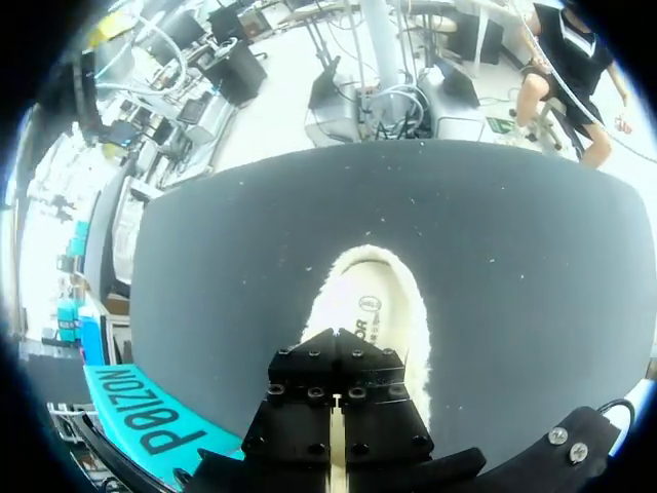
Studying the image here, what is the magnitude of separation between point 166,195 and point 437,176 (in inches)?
18.64

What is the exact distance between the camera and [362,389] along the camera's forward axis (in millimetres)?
66

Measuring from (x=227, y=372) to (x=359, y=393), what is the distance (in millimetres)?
225

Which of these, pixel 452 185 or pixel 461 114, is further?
pixel 461 114

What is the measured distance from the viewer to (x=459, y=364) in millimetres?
150

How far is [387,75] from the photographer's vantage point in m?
0.649

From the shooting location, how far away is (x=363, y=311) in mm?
151

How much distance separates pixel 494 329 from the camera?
0.146 m

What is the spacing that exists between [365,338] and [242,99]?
2208 mm

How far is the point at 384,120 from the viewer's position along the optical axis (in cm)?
84.2

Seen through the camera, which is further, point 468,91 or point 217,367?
point 468,91

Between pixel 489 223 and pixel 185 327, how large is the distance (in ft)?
1.296

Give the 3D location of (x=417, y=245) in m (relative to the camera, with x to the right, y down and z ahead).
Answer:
(0.072, -0.006, 0.182)

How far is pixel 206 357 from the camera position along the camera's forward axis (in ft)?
0.740

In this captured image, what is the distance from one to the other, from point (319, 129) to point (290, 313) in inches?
34.58

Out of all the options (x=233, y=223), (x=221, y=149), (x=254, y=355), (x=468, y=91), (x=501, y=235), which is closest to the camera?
(x=501, y=235)

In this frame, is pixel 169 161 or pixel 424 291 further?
pixel 169 161

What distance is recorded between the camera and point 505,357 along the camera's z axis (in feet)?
0.445

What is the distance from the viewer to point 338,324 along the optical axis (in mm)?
143

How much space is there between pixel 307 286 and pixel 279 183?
125 mm

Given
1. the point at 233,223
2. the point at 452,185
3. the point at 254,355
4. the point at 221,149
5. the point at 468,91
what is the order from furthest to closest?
the point at 221,149
the point at 468,91
the point at 233,223
the point at 254,355
the point at 452,185

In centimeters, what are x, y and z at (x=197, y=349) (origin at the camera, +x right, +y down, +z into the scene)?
(-18.9, 13.2, 23.3)

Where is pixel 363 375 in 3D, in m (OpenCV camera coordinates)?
(0.011, 0.046, 0.072)
